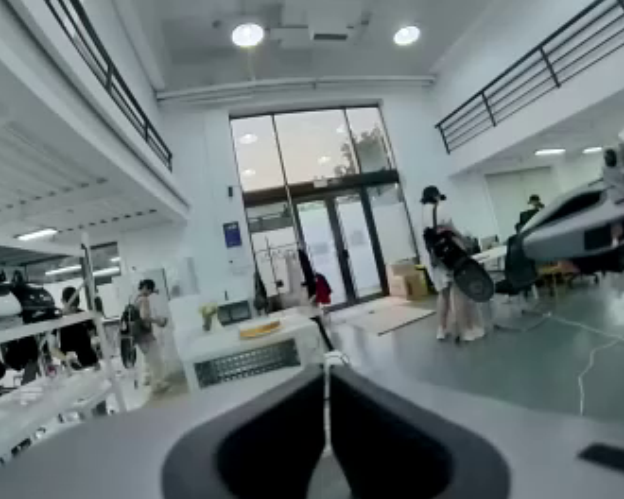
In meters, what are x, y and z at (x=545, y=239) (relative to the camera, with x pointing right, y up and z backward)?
(0.195, 0.006, -0.197)

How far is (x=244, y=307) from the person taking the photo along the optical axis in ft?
15.97

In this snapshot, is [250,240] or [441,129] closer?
[250,240]

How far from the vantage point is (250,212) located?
5.32m

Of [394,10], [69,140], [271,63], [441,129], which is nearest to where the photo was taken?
[69,140]

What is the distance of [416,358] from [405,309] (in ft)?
6.52

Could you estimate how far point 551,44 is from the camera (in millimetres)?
2993

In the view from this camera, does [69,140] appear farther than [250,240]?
No

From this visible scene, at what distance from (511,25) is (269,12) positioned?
4.36 metres

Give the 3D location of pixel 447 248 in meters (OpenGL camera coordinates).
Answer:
(1.133, -0.003, -2.243)

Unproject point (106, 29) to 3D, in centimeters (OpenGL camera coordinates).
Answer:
(-259.8, 266.3, -251.8)

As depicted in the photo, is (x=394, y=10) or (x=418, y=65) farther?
(x=418, y=65)

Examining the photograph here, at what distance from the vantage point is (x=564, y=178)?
5.85 metres

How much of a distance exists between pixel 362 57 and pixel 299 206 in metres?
3.60

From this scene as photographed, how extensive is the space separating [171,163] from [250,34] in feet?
8.80

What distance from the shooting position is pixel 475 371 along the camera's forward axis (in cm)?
202.0

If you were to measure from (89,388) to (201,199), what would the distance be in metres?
4.04

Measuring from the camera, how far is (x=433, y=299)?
4582mm

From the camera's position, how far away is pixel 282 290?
5.14 meters

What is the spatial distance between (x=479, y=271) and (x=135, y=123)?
428.5 centimetres

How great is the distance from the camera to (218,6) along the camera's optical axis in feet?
11.81

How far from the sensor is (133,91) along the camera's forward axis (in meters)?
3.50

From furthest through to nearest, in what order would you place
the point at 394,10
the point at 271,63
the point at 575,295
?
the point at 271,63, the point at 394,10, the point at 575,295
